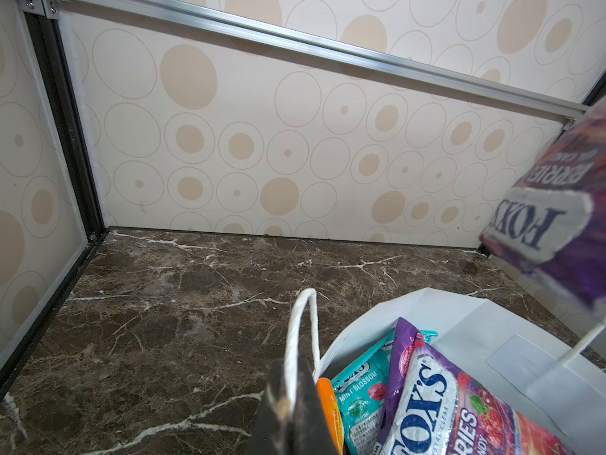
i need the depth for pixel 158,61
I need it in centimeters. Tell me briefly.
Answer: The camera is separated from pixel 158,61 by 45.8 centimeters.
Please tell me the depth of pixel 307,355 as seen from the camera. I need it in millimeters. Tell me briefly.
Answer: The estimated depth of pixel 307,355 from the camera is 439 millimeters.
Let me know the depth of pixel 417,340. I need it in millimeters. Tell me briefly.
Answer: The distance between the lens and pixel 417,340 is 224 millimeters.
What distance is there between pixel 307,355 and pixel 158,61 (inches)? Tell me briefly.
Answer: distance from pixel 307,355 to pixel 158,61 is roughly 22.4 inches
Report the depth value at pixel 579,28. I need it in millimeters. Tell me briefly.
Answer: Along the camera's viewing axis, pixel 579,28 is 604 millimeters out.
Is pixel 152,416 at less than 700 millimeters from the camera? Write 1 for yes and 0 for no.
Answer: 1
